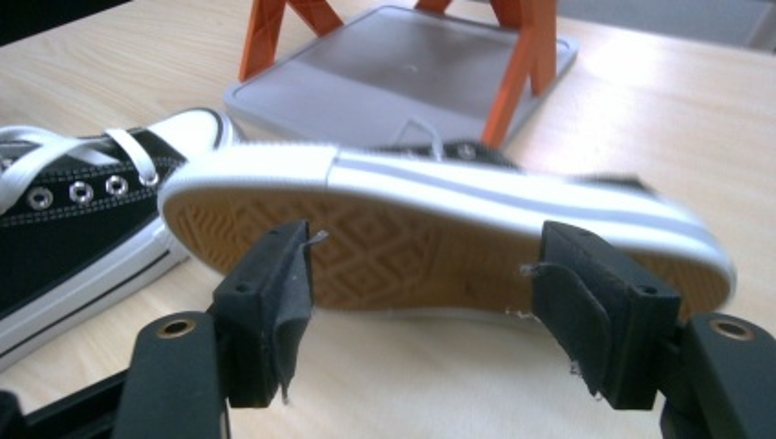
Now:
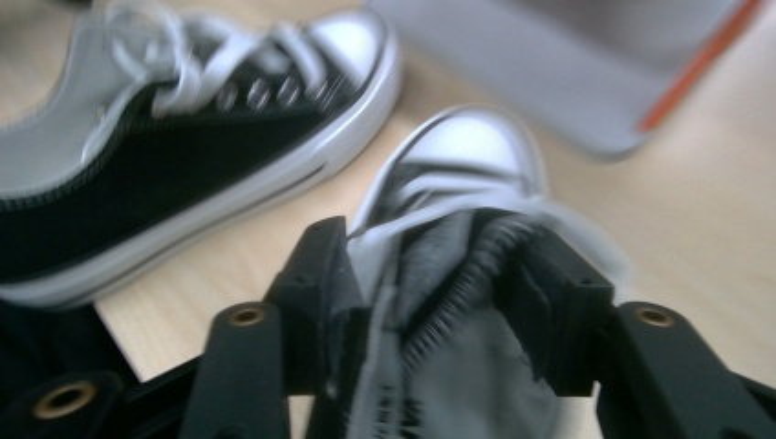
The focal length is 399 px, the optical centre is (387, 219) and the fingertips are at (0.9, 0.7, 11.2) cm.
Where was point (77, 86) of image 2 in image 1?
out of view
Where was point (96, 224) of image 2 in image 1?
out of view
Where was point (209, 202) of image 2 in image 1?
[31, 305]
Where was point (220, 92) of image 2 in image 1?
[29, 191]
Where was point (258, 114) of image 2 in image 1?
[85, 206]
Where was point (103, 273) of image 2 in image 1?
out of view
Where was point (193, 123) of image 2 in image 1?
[4, 222]
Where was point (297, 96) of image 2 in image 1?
[128, 183]
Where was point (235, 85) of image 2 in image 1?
[49, 182]
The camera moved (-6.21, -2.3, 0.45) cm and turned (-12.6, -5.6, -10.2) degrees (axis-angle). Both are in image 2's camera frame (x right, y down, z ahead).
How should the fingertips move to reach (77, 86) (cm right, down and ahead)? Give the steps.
Same point in image 1: out of view, so can't triangulate
Depth ≈ 18.2 cm
Right of the camera ≈ -14.3 cm
Down from the camera ≈ -6.1 cm
From the fingertips = (right, down, depth) - fingertips = (-14.3, -6.1, 18.2) - (0.9, 0.7, 11.2) = (-15.2, -6.8, 7.0) cm
Would closing now pinch that exact spot? no
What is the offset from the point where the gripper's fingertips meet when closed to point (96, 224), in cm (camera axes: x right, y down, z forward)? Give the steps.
Same point in image 1: out of view, so can't triangulate
Depth ≈ 17.5 cm
Right of the camera = (x - centre x) × depth / focal length = (96 - 387) × 17.5 / 399 = -12.8 cm
Down from the camera = (y - centre y) × depth / focal length = (224 - 219) × 17.5 / 399 = 0.2 cm
From the fingertips = (right, down, depth) - fingertips = (-12.8, 0.2, 17.5) - (0.9, 0.7, 11.2) = (-13.7, -0.5, 6.3) cm
Would closing now pinch that exact spot? no
